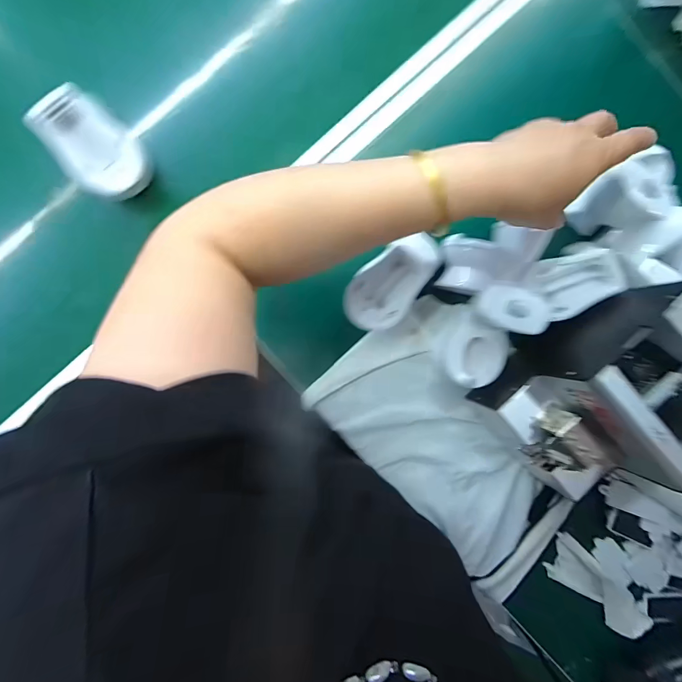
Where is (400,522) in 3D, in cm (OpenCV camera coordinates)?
(6.3, 19.1, 35.3)

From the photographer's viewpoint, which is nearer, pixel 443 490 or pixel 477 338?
pixel 477 338

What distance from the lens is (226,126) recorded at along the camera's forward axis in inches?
60.35

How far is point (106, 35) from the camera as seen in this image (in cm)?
111.9

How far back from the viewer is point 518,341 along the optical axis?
1.325ft

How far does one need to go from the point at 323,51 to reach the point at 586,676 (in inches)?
78.34

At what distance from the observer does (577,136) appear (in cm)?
23.9

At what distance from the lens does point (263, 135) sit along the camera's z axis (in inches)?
64.71

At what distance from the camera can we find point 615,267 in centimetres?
32.2

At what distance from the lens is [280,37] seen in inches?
56.55

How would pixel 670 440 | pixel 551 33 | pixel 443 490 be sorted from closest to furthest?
pixel 670 440 → pixel 443 490 → pixel 551 33

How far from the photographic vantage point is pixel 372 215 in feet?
0.780

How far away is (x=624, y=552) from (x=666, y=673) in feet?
0.401

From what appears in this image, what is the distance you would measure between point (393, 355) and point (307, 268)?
0.192 meters

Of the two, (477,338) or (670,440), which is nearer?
(670,440)

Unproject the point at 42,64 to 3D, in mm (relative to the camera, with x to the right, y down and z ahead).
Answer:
(-949, -881, 1064)

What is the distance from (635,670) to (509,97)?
78.5 cm

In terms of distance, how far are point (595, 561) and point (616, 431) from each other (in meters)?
0.231

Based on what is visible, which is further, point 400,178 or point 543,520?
point 543,520

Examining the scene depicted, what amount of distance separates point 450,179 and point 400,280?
0.120m

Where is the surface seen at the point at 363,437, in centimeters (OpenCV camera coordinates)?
(2.8, 11.7, 40.7)

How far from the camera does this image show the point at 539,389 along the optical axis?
0.328 metres

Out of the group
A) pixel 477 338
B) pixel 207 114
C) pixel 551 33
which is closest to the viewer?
pixel 477 338
